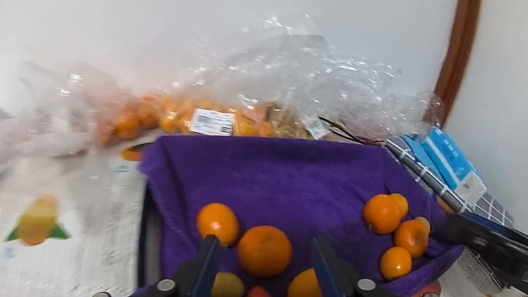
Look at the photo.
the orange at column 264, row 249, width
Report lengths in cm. 4.0 centimeters, roughly.
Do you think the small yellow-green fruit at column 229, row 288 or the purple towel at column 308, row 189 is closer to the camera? The small yellow-green fruit is nearer the lens.
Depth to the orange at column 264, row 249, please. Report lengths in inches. The camera is 6.2 inches from the orange at column 264, row 249.
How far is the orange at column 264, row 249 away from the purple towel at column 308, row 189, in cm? I'd say 12.5 centimeters.
